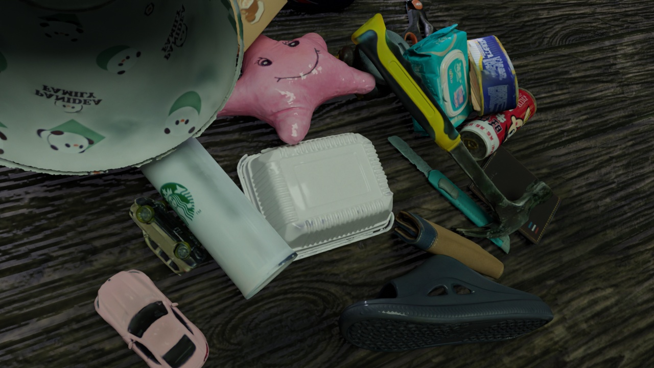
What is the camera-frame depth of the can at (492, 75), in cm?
65.8
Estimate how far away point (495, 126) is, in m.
0.65
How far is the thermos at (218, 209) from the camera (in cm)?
47.8
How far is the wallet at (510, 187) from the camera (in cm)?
66.3
